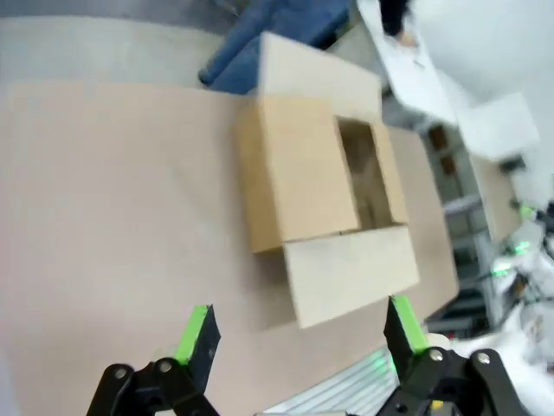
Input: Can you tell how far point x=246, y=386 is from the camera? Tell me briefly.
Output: Maybe 472 mm.
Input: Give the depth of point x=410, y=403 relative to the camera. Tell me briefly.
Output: Close to 69 mm.
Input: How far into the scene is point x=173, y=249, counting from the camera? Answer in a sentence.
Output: The camera is 466 mm from point x=173, y=249.
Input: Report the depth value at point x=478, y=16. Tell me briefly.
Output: Somewhere near 1435 mm.
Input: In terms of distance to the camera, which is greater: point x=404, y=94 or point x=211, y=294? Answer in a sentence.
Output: Point x=404, y=94, it's more distant.
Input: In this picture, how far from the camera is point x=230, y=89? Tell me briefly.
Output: About 1485 mm from the camera.
